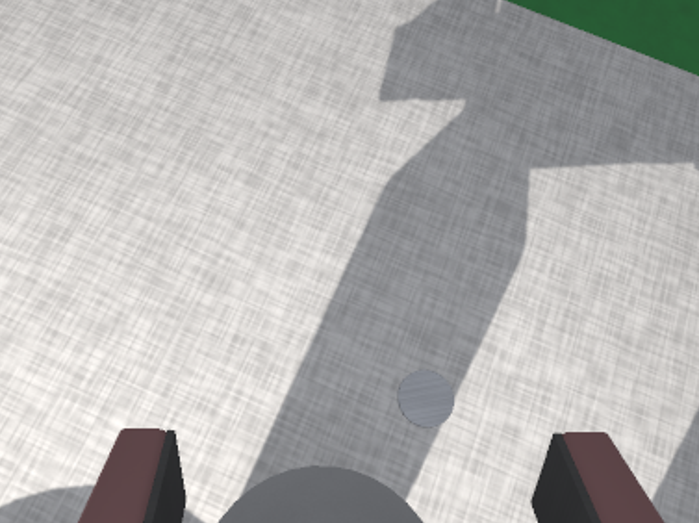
The surface at (123, 262) and the surface at (575, 206): how much farther off is the second one?
Options: 3 cm | 7 cm | 5 cm
Answer: 5 cm
The coin at (425, 399) and the surface at (471, 110): how much farther off is the second one?
Options: 14 cm | 6 cm | 3 cm | 1 cm
Answer: 6 cm
Tell me: the surface at (594, 102) or the surface at (397, 282), which is nearer the camera?
Options: the surface at (397, 282) | the surface at (594, 102)
Answer: the surface at (397, 282)
How far away from the viewer does the surface at (421, 247) sit?
Options: 15 cm | 29 cm
Answer: 29 cm
What distance is the surface at (527, 225) from the camera at?
Options: 67 cm | 45 cm | 31 cm | 99 cm
Answer: 31 cm
In three-dimensional space, how far apart are the surface at (123, 262) and the coin at (425, 399)?
Options: 32 cm | 70 cm | 153 cm | 15 cm
Answer: 15 cm
Distance between the surface at (421, 247) and the surface at (471, 110) please
Options: 4 cm | 18 cm | 38 cm | 8 cm
Answer: 8 cm
How far are the surface at (397, 282) and the surface at (594, 102) from each other?
Options: 15 cm | 31 cm
Answer: 15 cm
